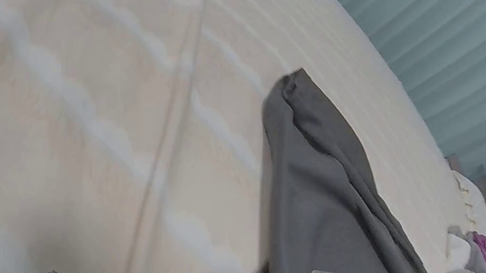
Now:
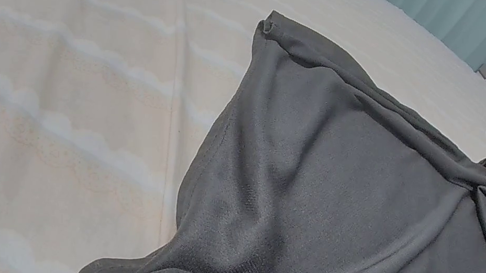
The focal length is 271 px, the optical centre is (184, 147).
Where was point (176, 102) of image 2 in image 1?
[149, 199]
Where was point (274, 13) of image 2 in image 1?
[300, 71]
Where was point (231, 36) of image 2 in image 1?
[244, 91]
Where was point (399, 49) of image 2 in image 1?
[396, 133]
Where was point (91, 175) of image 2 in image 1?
out of view
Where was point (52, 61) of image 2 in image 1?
out of view
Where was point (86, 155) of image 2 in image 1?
out of view
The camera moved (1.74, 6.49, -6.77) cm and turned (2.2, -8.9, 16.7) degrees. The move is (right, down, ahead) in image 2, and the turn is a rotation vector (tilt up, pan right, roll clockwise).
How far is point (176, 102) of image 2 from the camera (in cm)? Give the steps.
Same point in image 1: (149, 199)
Lens distortion: small
With the camera's turn undone = (149, 199) rotated by (-2.2, 8.9, -16.7) degrees = (209, 211)
Shift in y = 211 − 102 = 109 px
Pixels from centre = 211 − 147 = 64 px
Depth = (focal length × move down − pixels from centre × move ahead) / shift = (271 × 6.49 − 64 × (-6.77)) / 109 = (1758.79 − (-433.28)) / 109 = 2192.07 / 109 = 20.1 cm
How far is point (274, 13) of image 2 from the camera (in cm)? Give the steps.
Same point in image 1: (300, 71)
Lens distortion: too large to triangulate
Depth ≈ 30.1 cm
